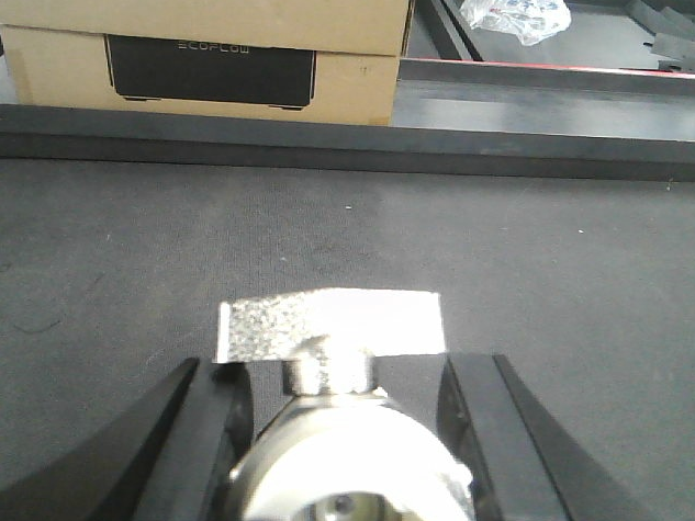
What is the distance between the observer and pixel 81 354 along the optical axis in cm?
51.5

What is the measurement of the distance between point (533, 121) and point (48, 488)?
88.0 cm

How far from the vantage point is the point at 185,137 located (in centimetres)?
70.7

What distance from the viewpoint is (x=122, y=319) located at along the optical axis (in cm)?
54.8

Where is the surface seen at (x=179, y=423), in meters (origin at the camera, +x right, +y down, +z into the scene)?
(-0.029, 0.028, 0.094)

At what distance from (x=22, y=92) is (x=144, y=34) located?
0.179 m

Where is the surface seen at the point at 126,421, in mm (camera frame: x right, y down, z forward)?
(-37, 27, 93)

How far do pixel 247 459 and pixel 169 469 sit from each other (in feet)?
0.051

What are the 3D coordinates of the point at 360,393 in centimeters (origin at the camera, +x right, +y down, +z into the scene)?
(0.2, 2.4, 9.8)

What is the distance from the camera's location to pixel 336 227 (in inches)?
26.90

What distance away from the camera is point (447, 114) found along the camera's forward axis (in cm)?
82.2

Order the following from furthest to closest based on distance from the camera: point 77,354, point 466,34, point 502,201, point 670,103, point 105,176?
point 466,34 → point 670,103 → point 502,201 → point 105,176 → point 77,354

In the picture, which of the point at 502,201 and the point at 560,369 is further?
the point at 502,201

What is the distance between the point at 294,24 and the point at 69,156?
34.7 centimetres

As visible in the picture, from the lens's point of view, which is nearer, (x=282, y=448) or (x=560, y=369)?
(x=282, y=448)

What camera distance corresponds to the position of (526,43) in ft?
4.992

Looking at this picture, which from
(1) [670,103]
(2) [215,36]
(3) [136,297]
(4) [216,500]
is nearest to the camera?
(4) [216,500]

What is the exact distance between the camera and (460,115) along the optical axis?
0.828 metres

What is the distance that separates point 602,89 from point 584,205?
1.214 ft

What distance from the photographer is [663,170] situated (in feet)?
2.790

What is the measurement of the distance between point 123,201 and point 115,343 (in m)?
0.216

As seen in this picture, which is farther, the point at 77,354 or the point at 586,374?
the point at 586,374

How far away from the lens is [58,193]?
0.665 metres
